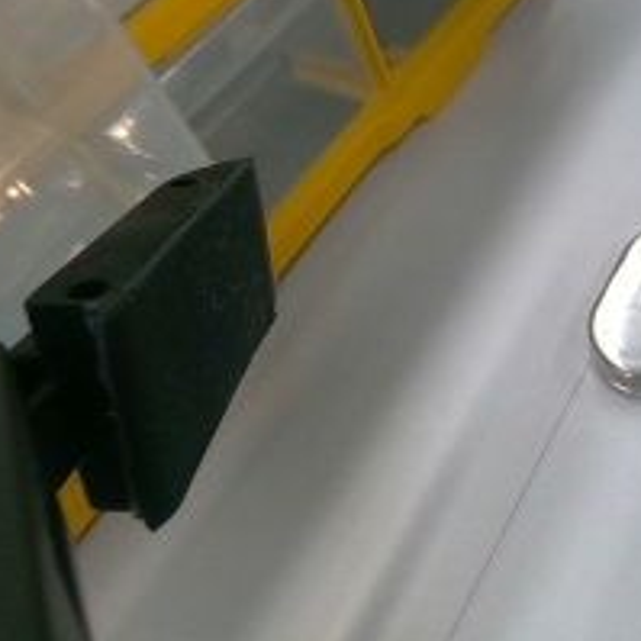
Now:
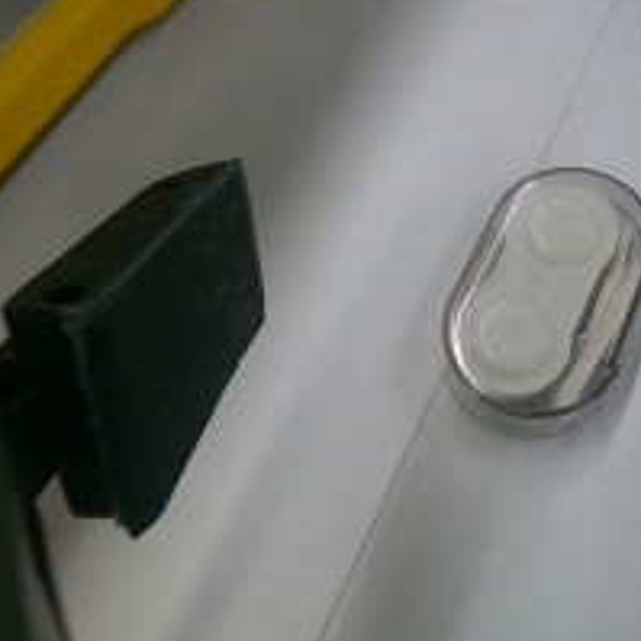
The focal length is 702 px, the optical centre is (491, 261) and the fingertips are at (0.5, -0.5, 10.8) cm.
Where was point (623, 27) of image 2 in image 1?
out of view
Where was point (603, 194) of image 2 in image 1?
out of view
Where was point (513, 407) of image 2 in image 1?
[635, 375]
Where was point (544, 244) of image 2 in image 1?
out of view
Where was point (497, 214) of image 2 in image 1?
[625, 254]
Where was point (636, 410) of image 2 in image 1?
out of view
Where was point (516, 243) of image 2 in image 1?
[637, 272]
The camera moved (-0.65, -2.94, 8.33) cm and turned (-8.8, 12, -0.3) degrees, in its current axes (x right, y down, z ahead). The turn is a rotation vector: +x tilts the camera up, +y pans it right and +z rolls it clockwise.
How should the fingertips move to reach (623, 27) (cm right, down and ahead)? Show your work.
Same point in image 1: out of view, so can't triangulate
Depth ≈ 21.8 cm
Right of the camera = (x - centre x) * depth / focal length = (623 - 491) * 21.8 / 702 = 4.1 cm
Down from the camera = (y - centre y) * depth / focal length = (27 - 261) * 21.8 / 702 = -7.3 cm
From the fingertips = (right, down, depth) - fingertips = (4.1, -7.3, 21.8) - (0.5, -0.5, 10.8) = (3.6, -6.8, 11.0) cm
Is that point where the fingertips would close? no
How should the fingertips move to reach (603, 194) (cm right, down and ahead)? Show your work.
Same point in image 1: out of view, so can't triangulate
Depth ≈ 17.0 cm
Right of the camera = (x - centre x) * depth / focal length = (603 - 491) * 17.0 / 702 = 2.7 cm
Down from the camera = (y - centre y) * depth / focal length = (194 - 261) * 17.0 / 702 = -1.6 cm
From the fingertips = (right, down, depth) - fingertips = (2.7, -1.6, 17.0) - (0.5, -0.5, 10.8) = (2.2, -1.1, 6.2) cm
Is that point where the fingertips would close? no
